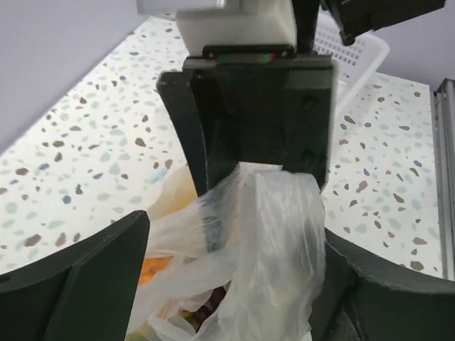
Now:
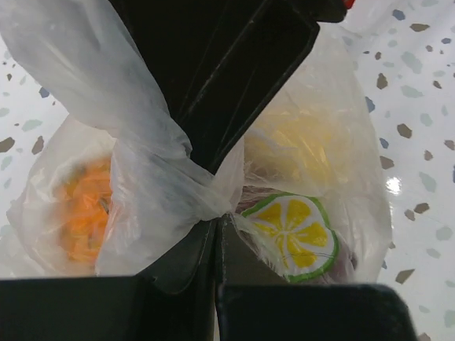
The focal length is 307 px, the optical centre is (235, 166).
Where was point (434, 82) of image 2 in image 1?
[334, 191]
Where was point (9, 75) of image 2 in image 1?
[38, 187]
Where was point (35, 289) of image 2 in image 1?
on the gripper
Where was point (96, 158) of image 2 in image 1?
hidden
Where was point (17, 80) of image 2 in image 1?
[44, 191]
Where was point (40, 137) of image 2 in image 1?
[62, 233]
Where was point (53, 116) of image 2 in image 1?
[73, 217]
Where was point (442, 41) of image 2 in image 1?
[335, 166]
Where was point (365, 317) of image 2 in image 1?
on the gripper
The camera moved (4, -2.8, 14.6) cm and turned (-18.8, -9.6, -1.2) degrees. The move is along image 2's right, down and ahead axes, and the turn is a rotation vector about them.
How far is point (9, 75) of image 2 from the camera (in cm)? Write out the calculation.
Match in image 1: (38, 187)
Lens distortion: small
Without the rotation = (38, 187) rotated by (18.8, 9.6, 1.2) degrees = (100, 83)
Parallax in x = 100 − 9 = 91 px
Pixels from centre = 100 − 235 = -135 px
Depth = (focal length × move right − pixels from centre × move ahead) / parallax = (307 × 4 − (-135) × 14.6) / 91 = (1228 − (-1971)) / 91 = 3199 / 91 = 35.2 cm
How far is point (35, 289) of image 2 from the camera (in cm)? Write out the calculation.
Match in image 1: it moves with the camera, so can't triangulate
Estimated depth ≈ 3.3 cm
